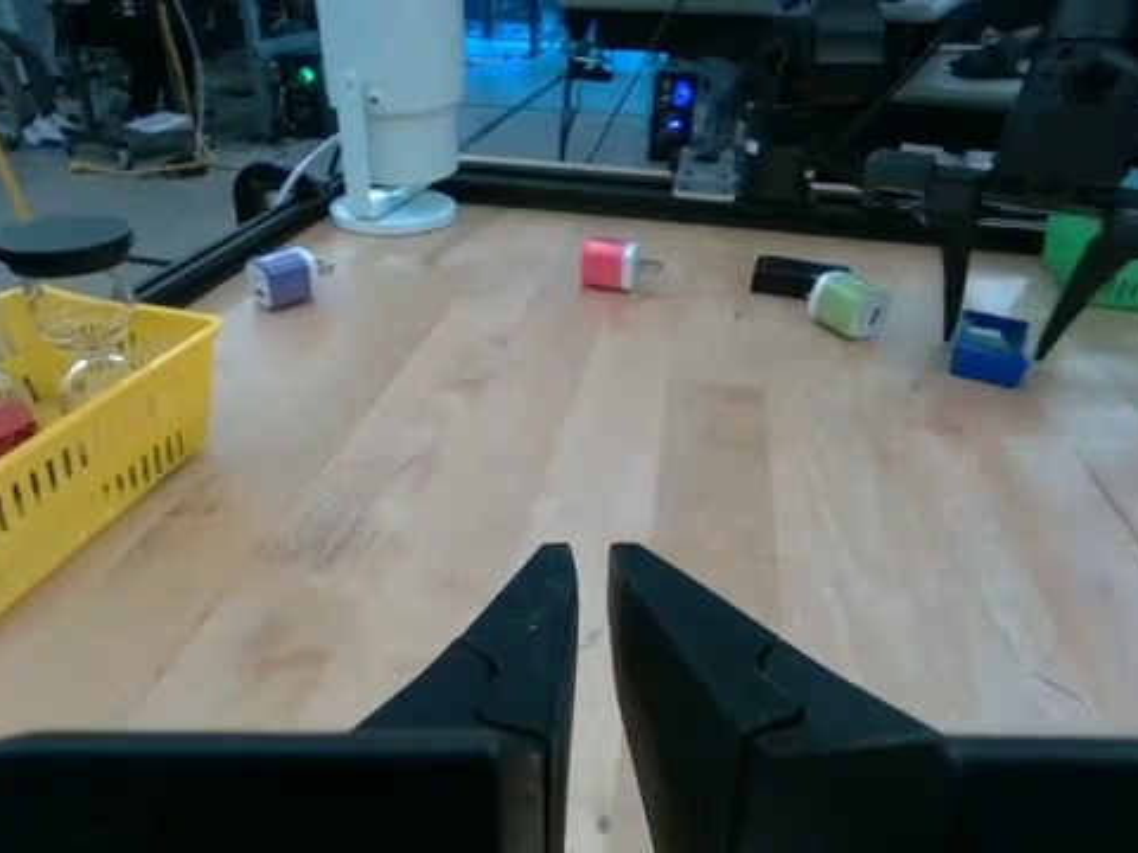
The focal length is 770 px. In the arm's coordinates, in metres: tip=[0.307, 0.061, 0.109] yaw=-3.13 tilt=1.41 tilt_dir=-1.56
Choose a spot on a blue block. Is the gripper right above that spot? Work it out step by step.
Blue block: at (989, 358)
Going straight down, the gripper lands: below the image
Error right in the image: about 0.242 m
Error up in the image: about 0.286 m
Image right, in the arm's axes = (cos(yaw), sin(yaw)) = (cos(-3.13), sin(-3.13)) = (-1.000, -0.012)
Image up, in the arm's axes = (-sin(yaw), cos(yaw)) = (0.012, -1.000)
Move = error right * image right + error up * image up = 0.242 * (-1.000, -0.012) + 0.286 * (0.012, -1.000) = (-0.239, -0.289) m
New position = tip + move = (0.307, 0.061) + (-0.239, -0.289) = (0.068, -0.228) m
Length of the move = sqrt((-0.239)^2 + (-0.289)^2) = 0.375 m
Lined up (within 0.02 m)? 0.375 >= 0.02, so no
